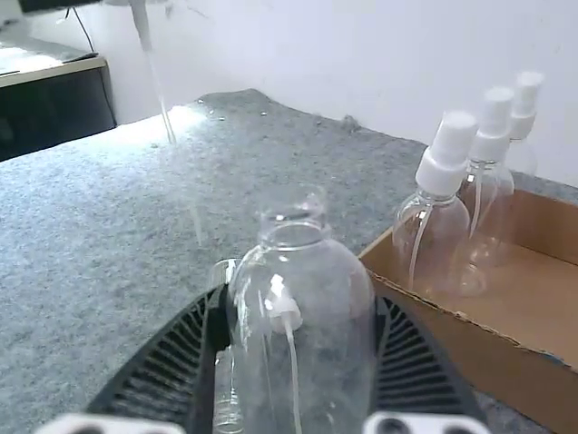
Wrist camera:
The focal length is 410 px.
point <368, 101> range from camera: 65 cm.
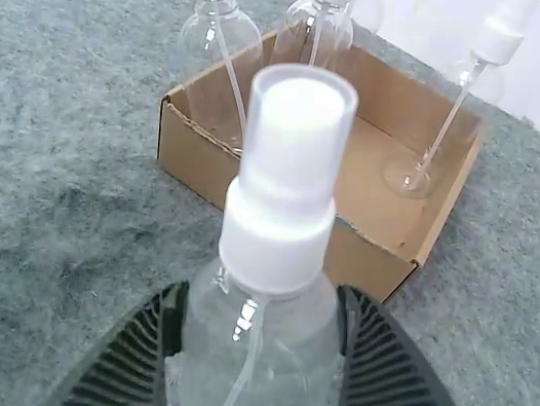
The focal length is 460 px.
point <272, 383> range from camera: 12 cm.
